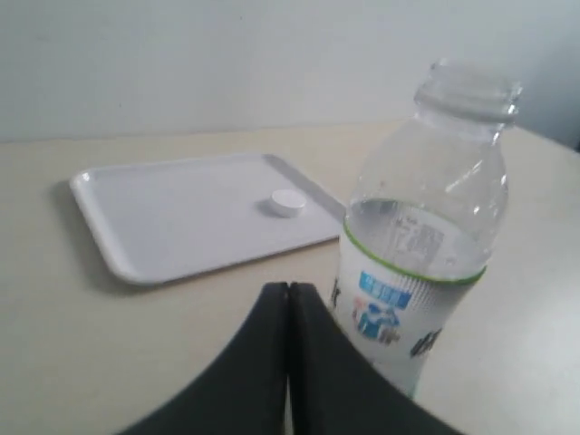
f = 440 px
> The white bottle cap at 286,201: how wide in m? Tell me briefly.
About 0.042 m.
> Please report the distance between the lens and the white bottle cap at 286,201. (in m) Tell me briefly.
Roughly 0.507 m.
